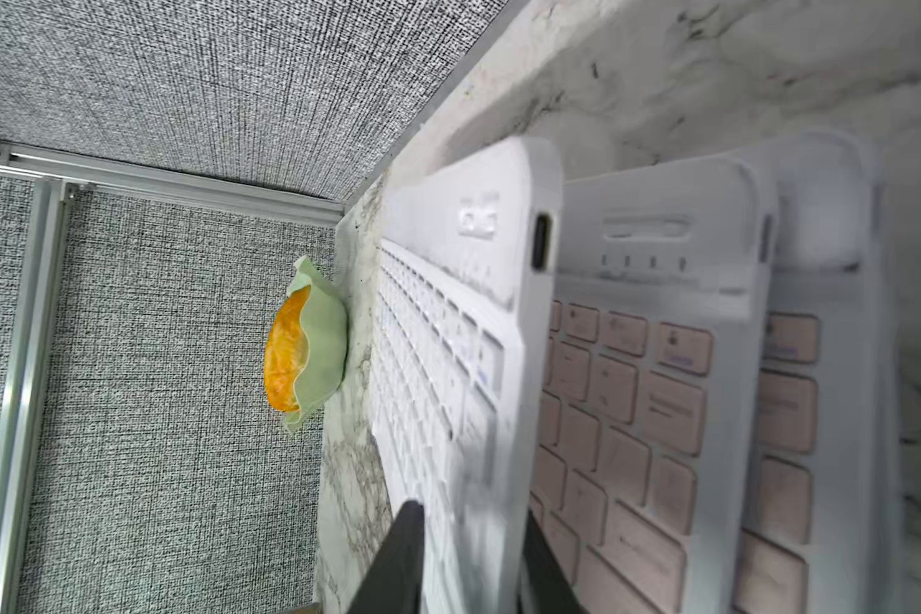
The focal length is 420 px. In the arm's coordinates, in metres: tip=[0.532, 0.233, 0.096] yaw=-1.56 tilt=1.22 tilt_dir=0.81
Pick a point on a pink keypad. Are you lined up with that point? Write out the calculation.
Pink keypad: at (615, 376)
Spot straight below the gripper: (616, 508)
Error right in the image: about 0.006 m
Error up in the image: about 0.033 m
Image right, in the arm's axes = (cos(yaw), sin(yaw)) = (cos(-1.56), sin(-1.56)) = (0.011, -1.000)
Image up, in the arm's axes = (-sin(yaw), cos(yaw)) = (1.000, 0.011)
Move = error right * image right + error up * image up = 0.006 * (0.011, -1.000) + 0.033 * (1.000, 0.011) = (0.033, -0.006) m
Goal = tip + move = (0.532, 0.233) + (0.033, -0.006) = (0.565, 0.227) m
Distance to move = sqrt(0.033^2 + (-0.006)^2) = 0.034 m
Lined up (within 0.02 m)? 0.034 >= 0.02, so no
